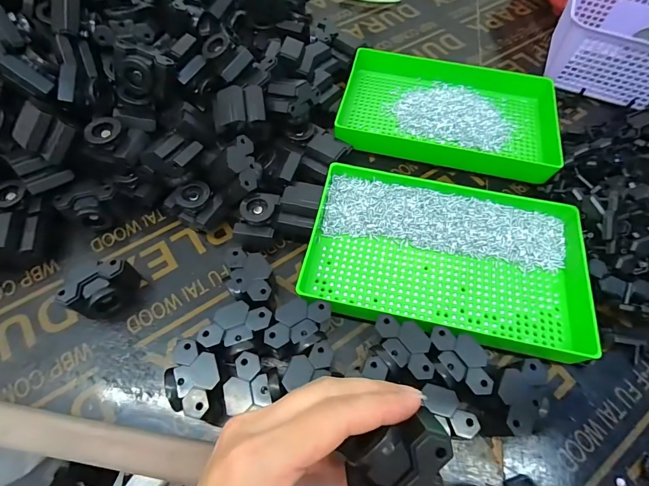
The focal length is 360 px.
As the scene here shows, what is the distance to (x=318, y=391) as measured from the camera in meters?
0.184

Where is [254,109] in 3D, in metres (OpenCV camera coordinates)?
(-0.069, -0.133, 0.360)

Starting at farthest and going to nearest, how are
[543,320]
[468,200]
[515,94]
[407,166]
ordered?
[515,94] > [407,166] > [468,200] > [543,320]

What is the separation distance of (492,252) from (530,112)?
0.724 feet

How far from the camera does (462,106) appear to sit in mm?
433

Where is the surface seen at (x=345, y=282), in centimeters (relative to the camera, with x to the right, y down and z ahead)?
(2.0, 3.7, 33.6)

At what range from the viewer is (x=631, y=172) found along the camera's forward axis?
0.347 metres

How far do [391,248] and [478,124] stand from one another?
0.199m

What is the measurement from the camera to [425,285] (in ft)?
1.100

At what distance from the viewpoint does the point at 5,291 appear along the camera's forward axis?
13.18 inches

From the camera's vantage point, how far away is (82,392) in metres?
0.296

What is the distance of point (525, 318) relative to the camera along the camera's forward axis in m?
0.322

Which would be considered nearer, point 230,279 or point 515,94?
point 230,279

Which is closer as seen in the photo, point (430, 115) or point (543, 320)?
point (543, 320)

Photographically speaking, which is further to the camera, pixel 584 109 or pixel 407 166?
pixel 584 109

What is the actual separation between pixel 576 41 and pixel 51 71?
0.571m

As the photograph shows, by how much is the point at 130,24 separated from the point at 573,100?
540mm

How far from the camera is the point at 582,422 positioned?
29.2 cm

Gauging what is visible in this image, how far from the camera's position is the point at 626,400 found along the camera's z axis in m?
0.300

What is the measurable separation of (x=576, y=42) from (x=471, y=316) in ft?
1.224

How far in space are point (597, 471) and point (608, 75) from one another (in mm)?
444

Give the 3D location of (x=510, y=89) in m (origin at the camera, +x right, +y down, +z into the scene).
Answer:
(0.241, -0.198, 0.469)

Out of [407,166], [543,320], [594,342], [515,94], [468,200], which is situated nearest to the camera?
[594,342]
